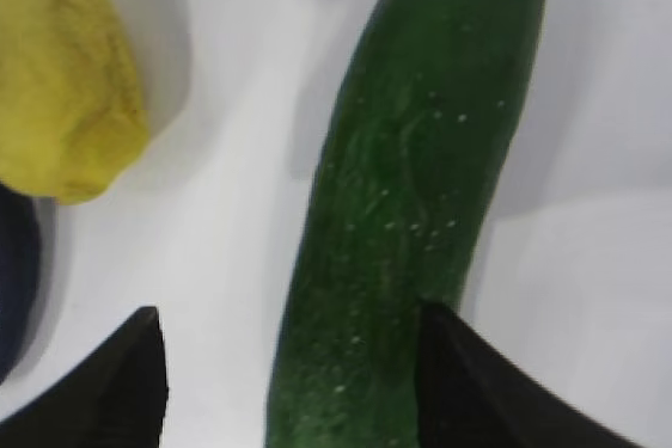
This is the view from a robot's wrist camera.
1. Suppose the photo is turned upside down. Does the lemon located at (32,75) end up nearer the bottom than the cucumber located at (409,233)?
yes
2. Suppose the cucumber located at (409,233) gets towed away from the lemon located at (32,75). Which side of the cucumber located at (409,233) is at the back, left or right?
left
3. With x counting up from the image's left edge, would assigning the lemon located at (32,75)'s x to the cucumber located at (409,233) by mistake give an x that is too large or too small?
too small
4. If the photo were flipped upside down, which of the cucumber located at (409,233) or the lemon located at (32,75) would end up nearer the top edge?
the cucumber
